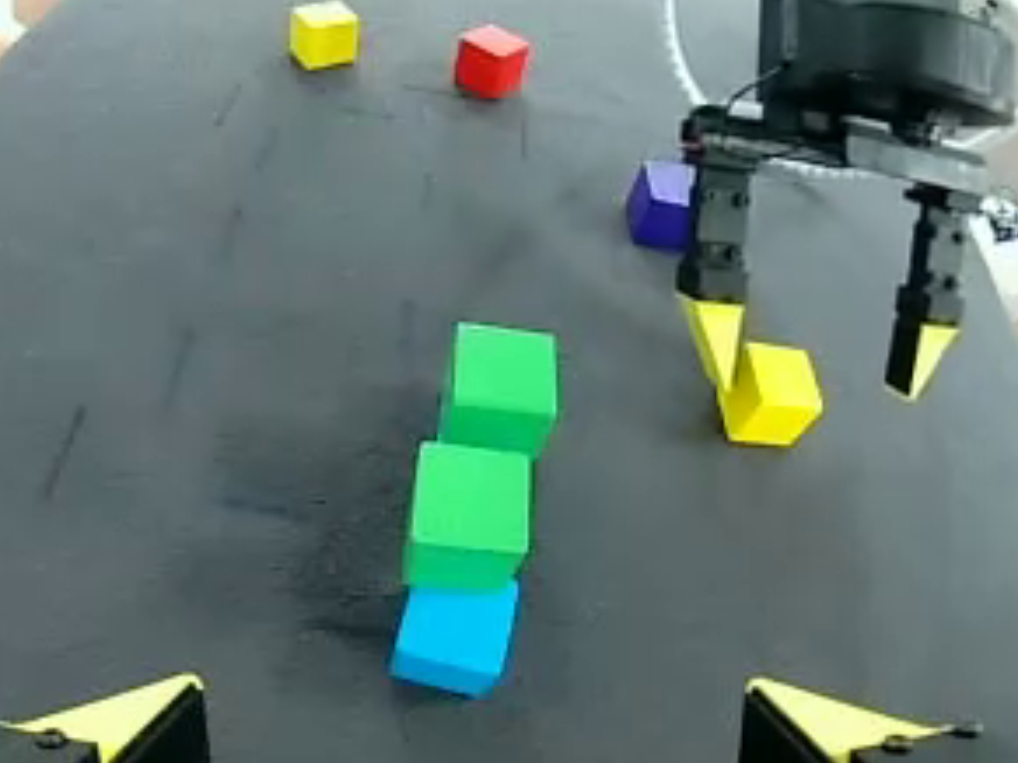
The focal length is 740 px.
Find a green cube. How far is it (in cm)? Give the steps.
Location: (474, 491)
Endpoints: (464, 588), (478, 448)
Apparent size = √((478 - 464)² + (588 - 448)²) = 141 px
Physical size ≈ 3.8 cm
Distance = focal length · physical size / apparent size = 740 · 3.8 / 141 = 19.9 cm
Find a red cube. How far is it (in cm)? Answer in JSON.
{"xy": [488, 71], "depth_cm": 38.5}
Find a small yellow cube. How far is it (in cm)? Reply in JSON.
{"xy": [774, 404], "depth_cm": 27.1}
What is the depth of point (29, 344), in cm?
25.9
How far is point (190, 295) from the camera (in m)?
0.28
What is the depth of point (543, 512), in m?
0.26
